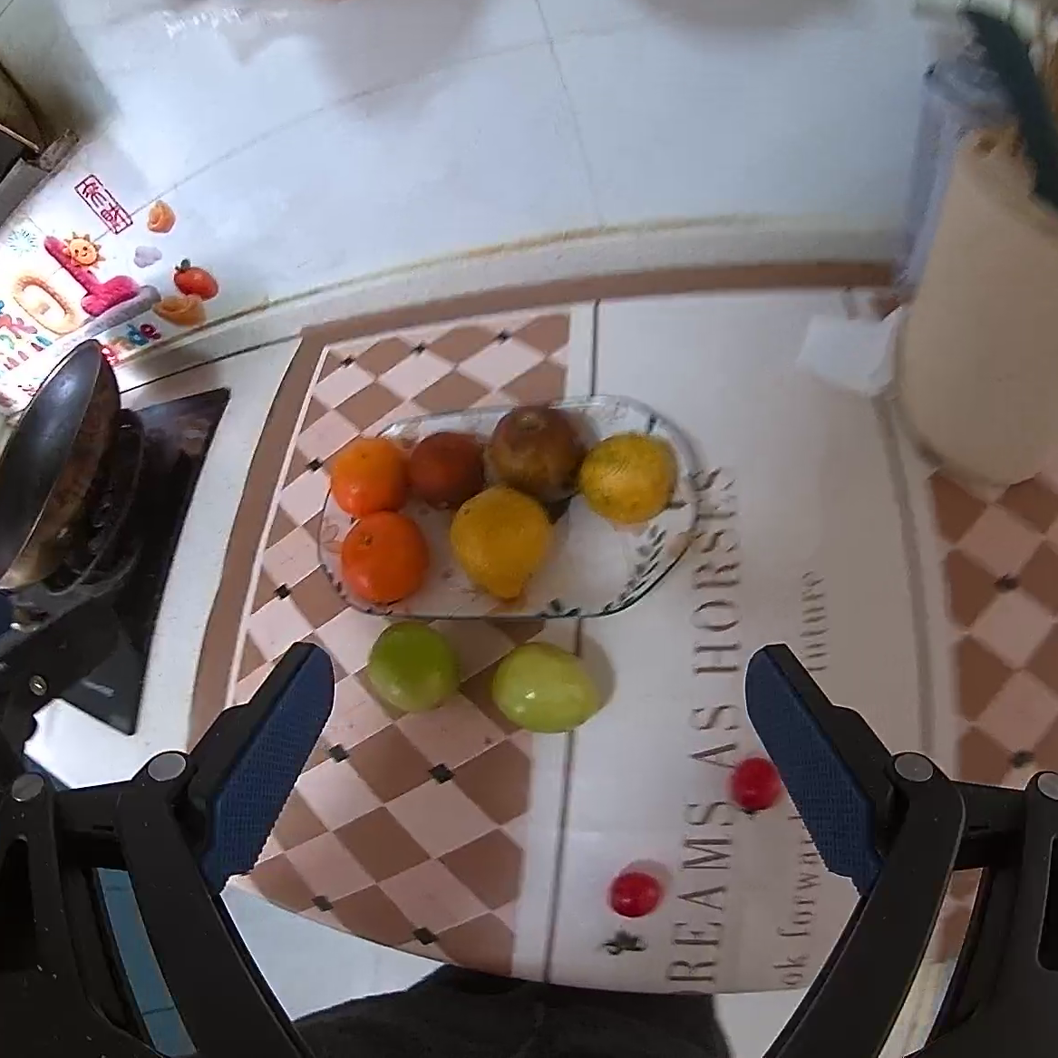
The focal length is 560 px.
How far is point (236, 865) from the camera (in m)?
0.064
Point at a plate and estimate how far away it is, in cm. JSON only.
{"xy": [598, 568], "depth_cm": 35.6}
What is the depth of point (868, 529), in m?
0.325
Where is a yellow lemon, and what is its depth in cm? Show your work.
Pixel: (629, 474)
Opposite edges: (579, 479), (675, 479)
Apparent size = 675 − 579 = 96 px
Actual size ≈ 5.8 cm
Distance = focal length × actual size / apparent size = 560 × 5.8 / 96 = 33.8 cm
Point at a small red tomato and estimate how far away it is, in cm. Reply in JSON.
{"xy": [755, 781], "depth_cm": 26.2}
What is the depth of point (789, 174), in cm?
36.7
